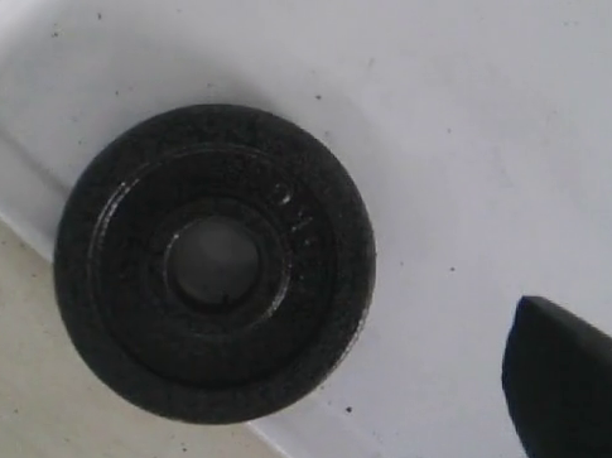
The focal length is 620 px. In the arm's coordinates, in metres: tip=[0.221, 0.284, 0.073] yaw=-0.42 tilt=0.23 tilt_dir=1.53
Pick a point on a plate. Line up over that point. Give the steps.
Plate: pixel (213, 263)
Where the gripper would land: (267, 253)
Offset right in the picture ≈ -0.017 m
Offset up in the picture ≈ -0.006 m
Picture right, in the arm's axes = (cos(yaw), sin(yaw)) = (cos(-0.42), sin(-0.42)) = (0.913, -0.408)
Picture up, in the arm's axes = (-sin(yaw), cos(yaw)) = (0.408, 0.913)
Move = offset right * picture right + offset up * picture up = -0.017 * (0.913, -0.408) + (-0.006) * (0.408, 0.913) = (-0.018, 0.001) m
Goal = tip + move = (0.221, 0.284) + (-0.018, 0.001) = (0.203, 0.285) m
Length of the move = sqrt((-0.018)^2 + 0.001^2) = 0.018 m
Lined up already (within 0.02 m)? 0.018 < 0.02, so yes
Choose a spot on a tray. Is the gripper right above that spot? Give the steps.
Tray: pixel (459, 61)
Where the gripper would land: (267, 253)
Offset right in the picture ≈ 0.056 m
Offset up in the picture ≈ 0.057 m
Picture right, in the arm's axes = (cos(yaw), sin(yaw)) = (cos(-0.42), sin(-0.42)) = (0.913, -0.408)
Picture up, in the arm's axes = (-sin(yaw), cos(yaw)) = (0.408, 0.913)
Move = offset right * picture right + offset up * picture up = 0.056 * (0.913, -0.408) + 0.057 * (0.408, 0.913) = (0.074, 0.029) m
Goal = tip + move = (0.221, 0.284) + (0.074, 0.029) = (0.295, 0.313) m
Length of the move = sqrt(0.074^2 + 0.029^2) = 0.079 m
Lined up (within 0.02 m)? 0.079 >= 0.02, so no
